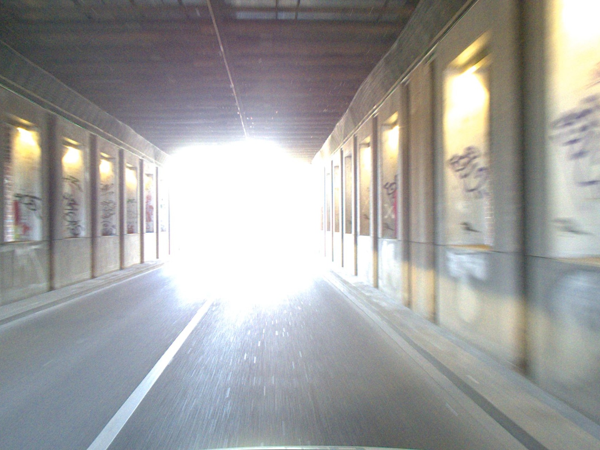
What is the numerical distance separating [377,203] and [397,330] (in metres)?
5.58

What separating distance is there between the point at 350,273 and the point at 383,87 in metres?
6.57

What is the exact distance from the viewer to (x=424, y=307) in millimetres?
9580

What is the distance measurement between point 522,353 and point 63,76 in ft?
35.5

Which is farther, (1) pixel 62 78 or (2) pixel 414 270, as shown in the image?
(1) pixel 62 78

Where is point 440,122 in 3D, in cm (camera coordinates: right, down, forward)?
(197, -136, 853)

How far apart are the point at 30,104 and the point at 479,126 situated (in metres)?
8.79

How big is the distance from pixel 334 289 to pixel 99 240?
689 centimetres

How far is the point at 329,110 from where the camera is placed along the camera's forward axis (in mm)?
17743

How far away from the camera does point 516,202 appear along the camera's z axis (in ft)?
20.5

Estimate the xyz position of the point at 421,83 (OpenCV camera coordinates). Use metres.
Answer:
(1.92, -2.14, 9.61)

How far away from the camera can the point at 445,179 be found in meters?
8.41

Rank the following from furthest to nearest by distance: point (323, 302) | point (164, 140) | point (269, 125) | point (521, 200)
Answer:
point (164, 140) → point (269, 125) → point (323, 302) → point (521, 200)

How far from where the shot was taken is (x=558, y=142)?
521 cm

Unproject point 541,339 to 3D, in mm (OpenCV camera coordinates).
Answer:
(2159, 975, 5482)

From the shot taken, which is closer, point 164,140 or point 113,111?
point 113,111

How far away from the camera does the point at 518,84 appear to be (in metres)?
6.25

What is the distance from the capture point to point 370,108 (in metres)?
15.0

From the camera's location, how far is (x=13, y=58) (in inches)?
439

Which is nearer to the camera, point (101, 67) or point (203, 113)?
point (101, 67)

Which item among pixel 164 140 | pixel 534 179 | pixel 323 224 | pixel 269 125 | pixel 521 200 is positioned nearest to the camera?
pixel 534 179

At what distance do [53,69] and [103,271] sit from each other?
6.40 meters

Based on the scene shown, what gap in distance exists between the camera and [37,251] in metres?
12.4
